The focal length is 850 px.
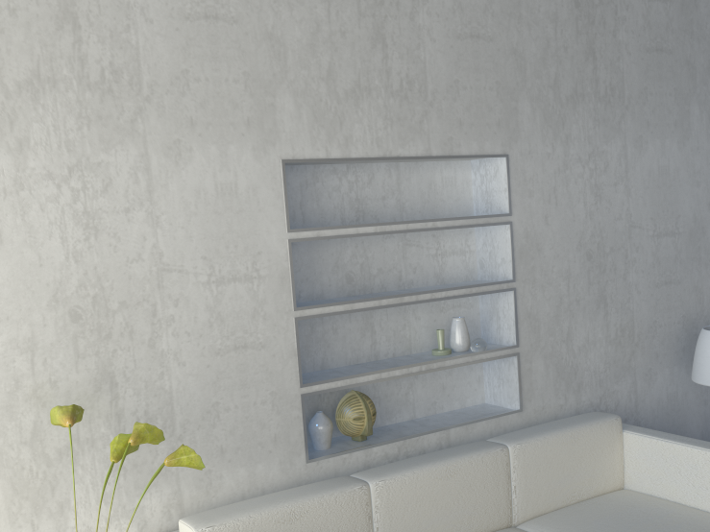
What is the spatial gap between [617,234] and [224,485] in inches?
74.9

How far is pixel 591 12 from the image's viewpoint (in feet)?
11.1

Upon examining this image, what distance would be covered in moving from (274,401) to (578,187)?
1.52 meters

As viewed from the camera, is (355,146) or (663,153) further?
(663,153)

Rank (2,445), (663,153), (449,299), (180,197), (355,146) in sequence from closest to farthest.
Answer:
(2,445) → (180,197) → (355,146) → (449,299) → (663,153)

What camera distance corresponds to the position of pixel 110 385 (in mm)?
2465

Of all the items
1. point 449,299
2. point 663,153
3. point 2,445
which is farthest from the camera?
point 663,153

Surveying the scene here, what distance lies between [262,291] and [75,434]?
0.69m

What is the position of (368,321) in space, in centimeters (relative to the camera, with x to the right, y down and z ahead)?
(5, 20, 314)

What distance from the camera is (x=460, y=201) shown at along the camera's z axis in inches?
132

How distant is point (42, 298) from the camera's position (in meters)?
2.37

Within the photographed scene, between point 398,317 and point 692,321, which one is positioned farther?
point 692,321

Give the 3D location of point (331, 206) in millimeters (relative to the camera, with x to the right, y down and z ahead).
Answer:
(-81, -210, 3060)

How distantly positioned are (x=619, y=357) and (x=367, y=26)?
1715 millimetres

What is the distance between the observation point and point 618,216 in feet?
11.5

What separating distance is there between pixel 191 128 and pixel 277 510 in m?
1.15

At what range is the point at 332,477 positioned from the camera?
9.28ft

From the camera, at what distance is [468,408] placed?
3.35 meters

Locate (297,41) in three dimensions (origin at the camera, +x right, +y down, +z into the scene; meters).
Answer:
(-0.18, -0.71, 2.75)

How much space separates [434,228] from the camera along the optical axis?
9.91 feet

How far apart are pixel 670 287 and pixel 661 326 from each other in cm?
18

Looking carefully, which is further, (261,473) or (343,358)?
(343,358)

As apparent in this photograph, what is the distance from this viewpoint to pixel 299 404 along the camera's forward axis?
109 inches
